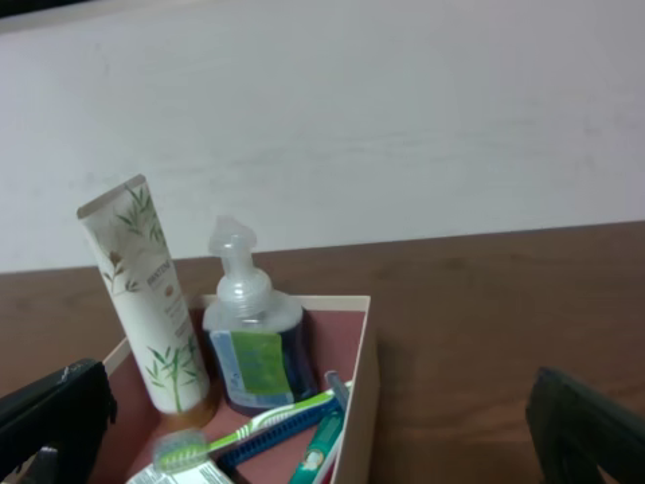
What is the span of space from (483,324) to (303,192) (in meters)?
0.30

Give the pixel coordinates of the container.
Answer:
(362, 391)

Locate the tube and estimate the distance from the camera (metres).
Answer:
[145, 305], 0.308 metres

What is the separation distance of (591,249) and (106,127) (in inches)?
25.96

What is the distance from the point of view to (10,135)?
2.030 feet

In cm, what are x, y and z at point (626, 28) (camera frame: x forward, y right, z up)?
(49.3, 34.3, 24.0)

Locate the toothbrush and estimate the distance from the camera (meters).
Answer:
(239, 437), 0.313 meters

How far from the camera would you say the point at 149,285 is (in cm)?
31.0

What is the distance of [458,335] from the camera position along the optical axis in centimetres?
43.2

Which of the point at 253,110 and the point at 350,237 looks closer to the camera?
the point at 253,110

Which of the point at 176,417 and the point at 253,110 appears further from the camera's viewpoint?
the point at 253,110

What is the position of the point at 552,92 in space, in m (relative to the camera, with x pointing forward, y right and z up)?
(0.529, 0.279, 0.181)

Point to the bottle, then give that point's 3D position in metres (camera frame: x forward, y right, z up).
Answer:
(249, 347), at (0.327, -0.055, -0.079)

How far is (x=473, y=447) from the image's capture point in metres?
0.32

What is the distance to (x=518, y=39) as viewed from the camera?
0.51 metres

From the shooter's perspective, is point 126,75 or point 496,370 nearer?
point 496,370

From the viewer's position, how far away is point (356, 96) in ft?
1.81

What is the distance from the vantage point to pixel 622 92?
523mm

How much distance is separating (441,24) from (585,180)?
0.908 ft

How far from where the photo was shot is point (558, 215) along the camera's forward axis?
0.60 metres

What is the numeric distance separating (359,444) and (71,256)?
62.2cm
